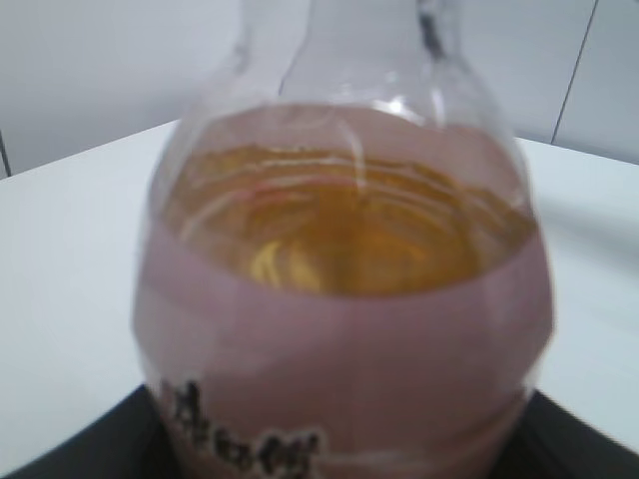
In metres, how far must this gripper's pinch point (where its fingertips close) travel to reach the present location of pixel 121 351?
0.169

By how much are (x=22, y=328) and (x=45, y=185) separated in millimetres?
169

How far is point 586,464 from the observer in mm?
68

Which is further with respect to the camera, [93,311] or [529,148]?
[529,148]

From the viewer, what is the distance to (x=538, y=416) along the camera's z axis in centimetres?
8.2

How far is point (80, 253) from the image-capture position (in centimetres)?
31.8

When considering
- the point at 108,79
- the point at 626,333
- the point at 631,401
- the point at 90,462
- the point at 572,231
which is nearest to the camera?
the point at 90,462

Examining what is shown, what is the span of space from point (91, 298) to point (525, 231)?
306 mm

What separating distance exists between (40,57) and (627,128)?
0.590m

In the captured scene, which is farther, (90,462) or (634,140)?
(634,140)

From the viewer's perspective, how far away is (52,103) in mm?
474

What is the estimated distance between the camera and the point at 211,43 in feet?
1.965

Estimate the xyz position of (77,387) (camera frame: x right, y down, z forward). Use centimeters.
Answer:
(-11.2, 7.6, 23.0)

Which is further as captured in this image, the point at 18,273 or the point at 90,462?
the point at 18,273

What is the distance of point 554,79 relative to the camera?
1.809 feet

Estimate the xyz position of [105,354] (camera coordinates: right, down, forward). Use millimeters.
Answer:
(-107, 66, 248)

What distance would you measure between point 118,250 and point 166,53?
12.34 inches

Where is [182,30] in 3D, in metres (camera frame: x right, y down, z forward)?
(-0.156, -0.218, 0.560)

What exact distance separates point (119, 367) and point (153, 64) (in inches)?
15.76

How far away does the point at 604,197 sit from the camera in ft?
1.482

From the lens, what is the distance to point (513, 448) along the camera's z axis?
80 millimetres

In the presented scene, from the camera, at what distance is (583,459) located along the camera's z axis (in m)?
0.069

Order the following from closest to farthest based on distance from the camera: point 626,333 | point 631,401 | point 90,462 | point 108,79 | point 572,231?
point 90,462 → point 631,401 → point 626,333 → point 572,231 → point 108,79

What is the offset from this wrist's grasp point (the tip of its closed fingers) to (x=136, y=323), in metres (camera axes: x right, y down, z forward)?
(-0.107, 0.022, 0.160)

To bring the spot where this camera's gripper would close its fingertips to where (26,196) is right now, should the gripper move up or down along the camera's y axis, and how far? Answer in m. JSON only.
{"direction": "up", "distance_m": 0.056}

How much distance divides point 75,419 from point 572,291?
29.5cm

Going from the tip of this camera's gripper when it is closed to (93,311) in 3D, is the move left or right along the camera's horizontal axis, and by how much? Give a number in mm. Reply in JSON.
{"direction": "left", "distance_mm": 128}
